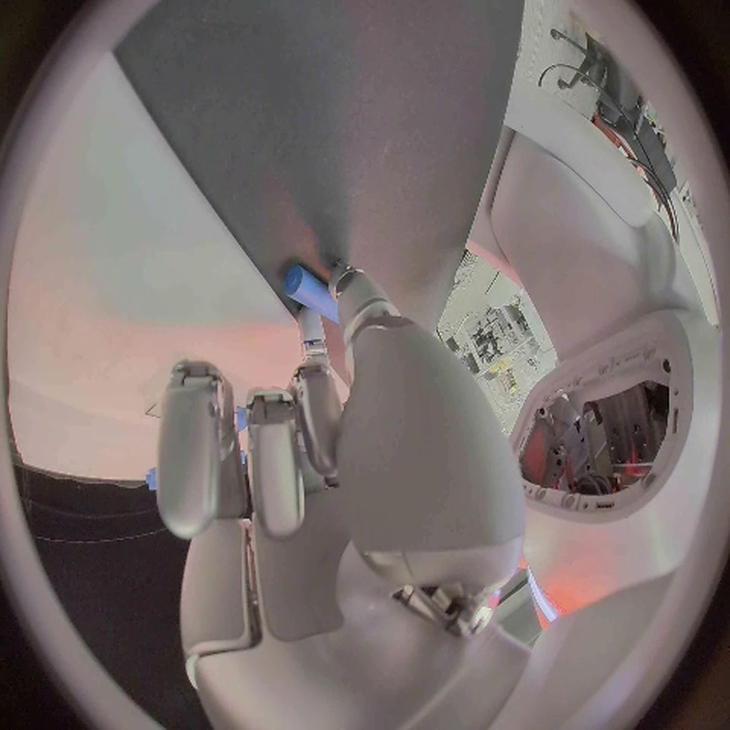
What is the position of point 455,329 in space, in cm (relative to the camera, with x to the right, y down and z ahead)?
(130.8, -37.2, 256.0)

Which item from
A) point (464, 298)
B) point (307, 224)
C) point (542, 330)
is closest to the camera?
point (307, 224)

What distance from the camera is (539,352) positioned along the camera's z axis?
2.028 m

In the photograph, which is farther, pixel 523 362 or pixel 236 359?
pixel 523 362

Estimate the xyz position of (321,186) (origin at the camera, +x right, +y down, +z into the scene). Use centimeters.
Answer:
(-1.5, -5.9, 7.3)

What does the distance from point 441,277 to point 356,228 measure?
10.8 cm

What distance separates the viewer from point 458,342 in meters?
2.578

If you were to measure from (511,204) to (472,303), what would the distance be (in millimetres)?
2525

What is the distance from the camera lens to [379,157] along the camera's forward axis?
0.072m

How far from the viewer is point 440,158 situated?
0.081 m

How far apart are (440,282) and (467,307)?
2.639 m

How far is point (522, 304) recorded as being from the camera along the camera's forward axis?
1.707 meters

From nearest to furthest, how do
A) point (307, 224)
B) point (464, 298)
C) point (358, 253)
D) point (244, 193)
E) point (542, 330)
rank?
point (244, 193)
point (307, 224)
point (358, 253)
point (542, 330)
point (464, 298)

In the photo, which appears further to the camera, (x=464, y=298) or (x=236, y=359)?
(x=464, y=298)

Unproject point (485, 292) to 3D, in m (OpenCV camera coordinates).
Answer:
(1.485, -0.661, 2.058)

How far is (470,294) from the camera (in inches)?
84.20

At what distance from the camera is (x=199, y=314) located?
0.086 metres

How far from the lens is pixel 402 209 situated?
99 millimetres

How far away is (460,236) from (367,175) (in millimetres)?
98

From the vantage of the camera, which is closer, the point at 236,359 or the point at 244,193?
the point at 244,193

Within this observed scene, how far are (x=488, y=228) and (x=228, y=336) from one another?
0.296 metres

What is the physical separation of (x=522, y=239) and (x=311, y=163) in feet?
0.744

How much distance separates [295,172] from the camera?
64 mm
